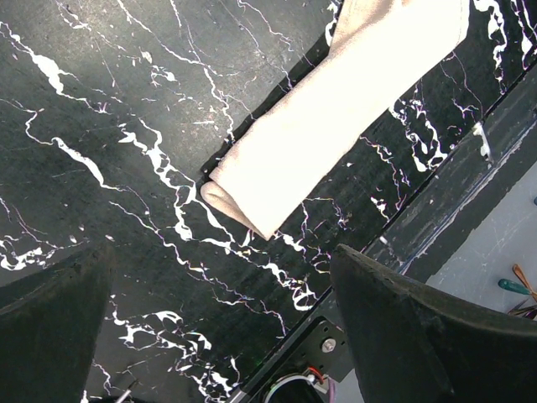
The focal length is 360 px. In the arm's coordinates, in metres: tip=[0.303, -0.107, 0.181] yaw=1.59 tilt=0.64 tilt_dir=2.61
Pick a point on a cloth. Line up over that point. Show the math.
Cloth: pixel (394, 37)
Where the gripper would land: (147, 162)
Error right in the image ≈ 0.193 m
Error up in the image ≈ 0.097 m
Image right, in the arm's axes = (cos(yaw), sin(yaw)) = (cos(1.59), sin(1.59)) = (-0.019, 1.000)
Image up, in the arm's axes = (-sin(yaw), cos(yaw)) = (-1.000, -0.019)
Move = error right × image right + error up × image up = 0.193 × (-0.019, 1.000) + 0.097 × (-1.000, -0.019) = (-0.101, 0.191) m
New position = tip + move = (0.303, -0.107) + (-0.101, 0.191) = (0.202, 0.084) m
Distance to move = √((-0.101)² + 0.191²) = 0.216 m
Lined up already (within 0.02 m)? 0.216 ≥ 0.02, so no
